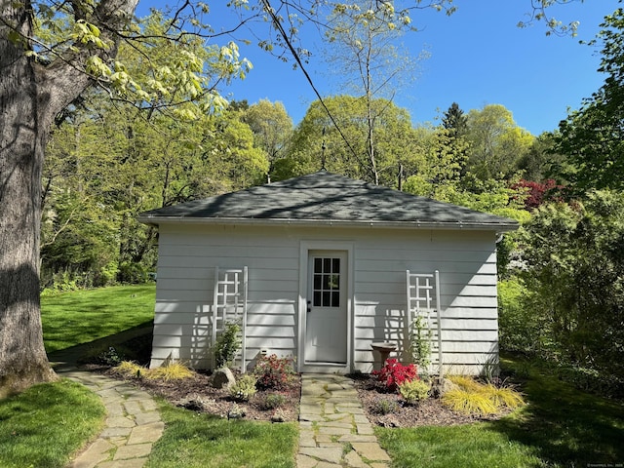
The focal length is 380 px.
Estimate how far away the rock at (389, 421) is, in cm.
439.5
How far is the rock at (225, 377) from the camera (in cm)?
537.5
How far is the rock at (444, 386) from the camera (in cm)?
537.5
